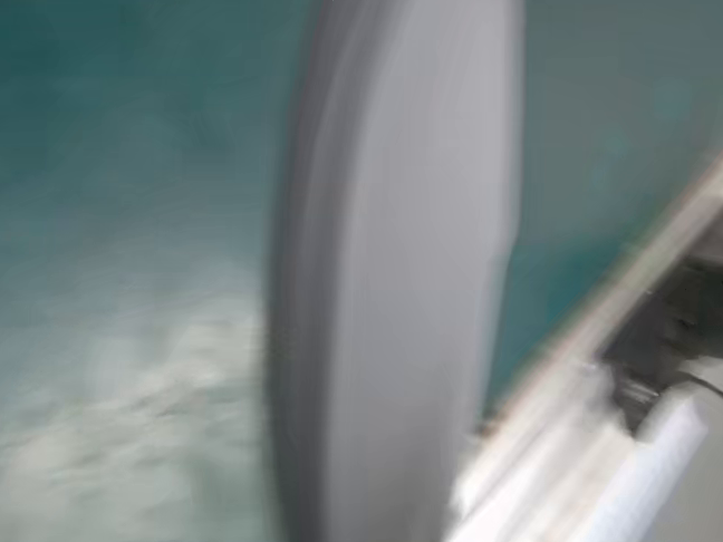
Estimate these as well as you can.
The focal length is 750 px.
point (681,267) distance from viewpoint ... 49.6 centimeters
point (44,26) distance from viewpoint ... 24.0 centimeters
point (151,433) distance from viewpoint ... 27.4 centimeters
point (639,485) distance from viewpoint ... 48.1 centimeters
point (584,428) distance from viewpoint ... 43.9 centimeters
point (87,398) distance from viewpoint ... 25.9 centimeters
